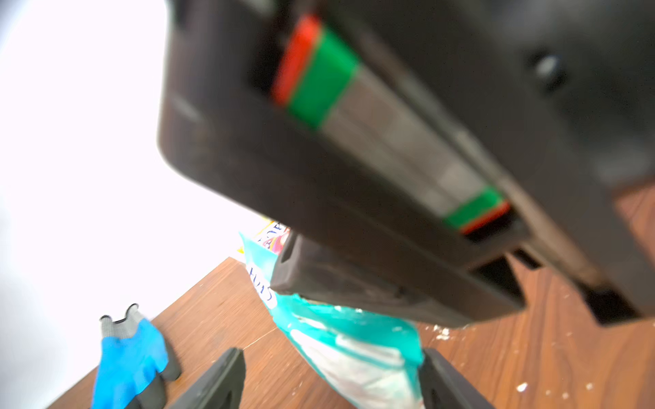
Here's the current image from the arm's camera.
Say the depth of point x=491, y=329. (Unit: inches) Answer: Approx. 8.6 in.
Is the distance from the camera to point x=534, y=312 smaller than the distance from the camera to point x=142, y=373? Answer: Yes.
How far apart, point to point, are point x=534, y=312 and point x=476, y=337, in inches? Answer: Approx. 2.3 in.
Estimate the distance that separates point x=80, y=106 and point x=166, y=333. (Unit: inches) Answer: Approx. 15.2 in.
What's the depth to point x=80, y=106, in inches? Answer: Approx. 15.0 in.
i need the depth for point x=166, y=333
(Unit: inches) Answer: Approx. 16.1 in.
